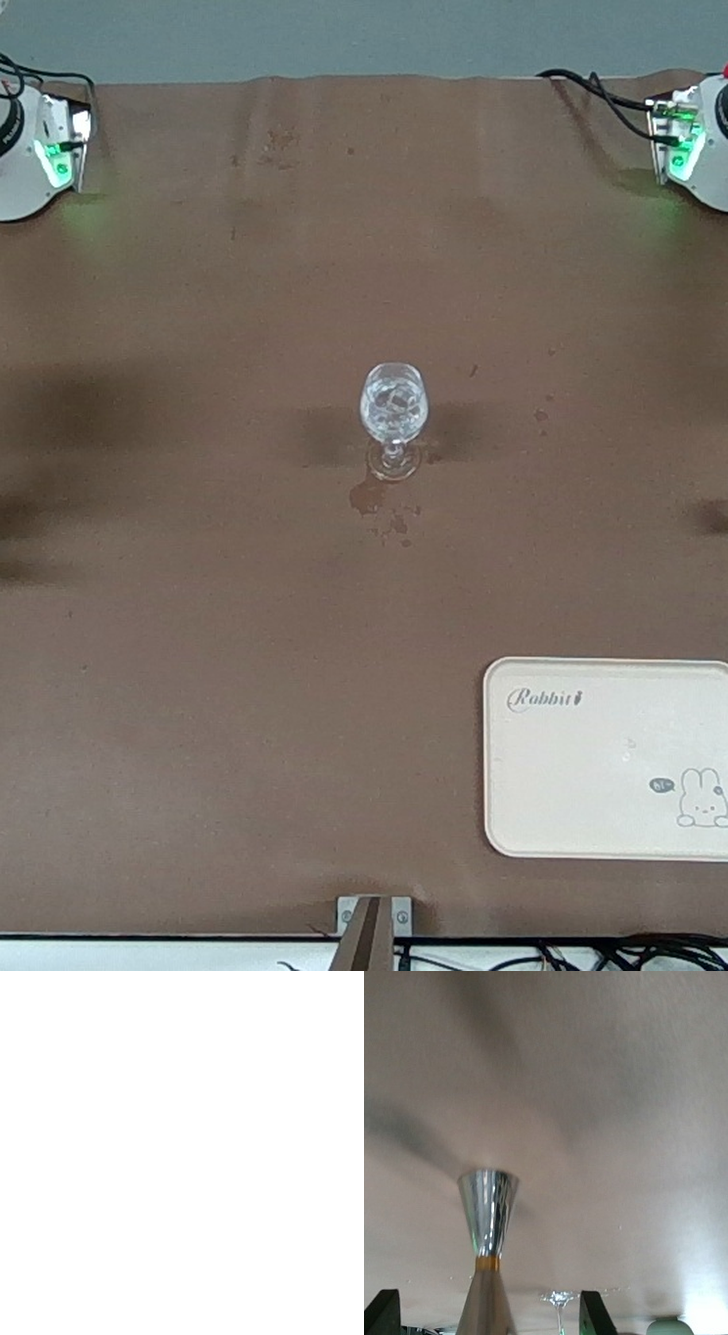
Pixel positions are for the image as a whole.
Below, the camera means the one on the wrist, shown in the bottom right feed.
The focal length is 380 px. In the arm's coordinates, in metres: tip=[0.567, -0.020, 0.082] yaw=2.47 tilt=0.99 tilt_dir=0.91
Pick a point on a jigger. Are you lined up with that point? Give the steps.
Jigger: at (485, 1279)
Where the gripper would land, going straight down: (488, 1148)
Gap right in the picture: about -0.004 m
Gap up in the picture: about -0.043 m
Picture right, in the arm's axes = (cos(yaw), sin(yaw)) = (cos(2.47), sin(2.47)) = (-0.783, 0.622)
Picture up, in the arm's axes = (-sin(yaw), cos(yaw)) = (-0.622, -0.783)
Move = gap right * picture right + gap up * picture up = -0.004 * (-0.783, 0.622) + (-0.043) * (-0.622, -0.783) = (0.030, 0.031) m
Target = tip + move = (0.567, -0.020) + (0.030, 0.031) = (0.597, 0.011) m
Distance to move = sqrt(0.030^2 + 0.031^2) = 0.043 m
Lined up (within 0.02 m)? 0.043 >= 0.02, so no
